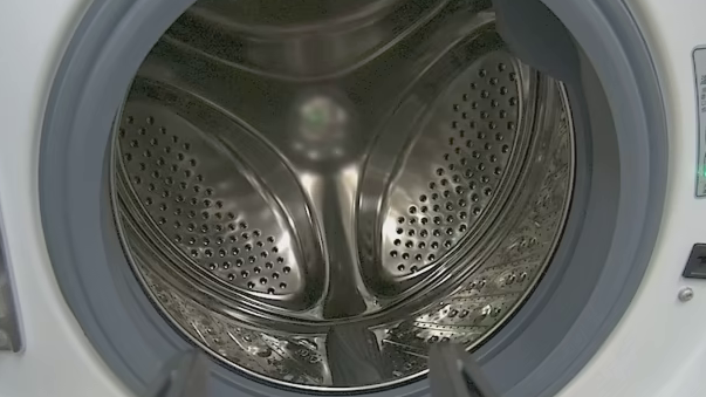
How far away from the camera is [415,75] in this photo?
550 millimetres

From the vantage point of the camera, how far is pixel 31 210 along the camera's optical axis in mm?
258

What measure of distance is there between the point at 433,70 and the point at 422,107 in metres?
0.034

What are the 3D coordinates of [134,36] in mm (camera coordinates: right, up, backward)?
(-89, 66, -239)

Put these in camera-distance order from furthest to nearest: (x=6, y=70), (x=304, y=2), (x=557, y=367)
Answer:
(x=304, y=2), (x=557, y=367), (x=6, y=70)

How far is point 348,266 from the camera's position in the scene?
61.2 centimetres

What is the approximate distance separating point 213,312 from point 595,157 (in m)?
0.414

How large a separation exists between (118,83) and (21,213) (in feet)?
0.254

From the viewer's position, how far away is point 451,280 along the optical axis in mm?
595

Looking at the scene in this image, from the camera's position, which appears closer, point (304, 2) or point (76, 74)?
point (76, 74)

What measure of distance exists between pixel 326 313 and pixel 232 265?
0.378 ft

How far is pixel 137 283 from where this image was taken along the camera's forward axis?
12.84 inches

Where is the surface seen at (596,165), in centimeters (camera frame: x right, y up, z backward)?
(12.8, 1.7, -30.9)

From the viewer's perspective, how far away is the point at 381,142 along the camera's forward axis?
570mm

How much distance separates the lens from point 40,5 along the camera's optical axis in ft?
0.760

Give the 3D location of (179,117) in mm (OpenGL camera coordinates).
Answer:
(-163, 75, -546)

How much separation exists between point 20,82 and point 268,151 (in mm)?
332

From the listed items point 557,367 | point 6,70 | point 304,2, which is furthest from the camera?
point 304,2

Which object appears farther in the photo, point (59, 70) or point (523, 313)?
point (523, 313)

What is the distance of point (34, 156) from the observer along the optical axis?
251 mm

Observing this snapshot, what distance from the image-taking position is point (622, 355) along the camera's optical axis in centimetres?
33.6

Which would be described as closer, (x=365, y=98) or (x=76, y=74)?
(x=76, y=74)

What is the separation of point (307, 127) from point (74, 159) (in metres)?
0.324
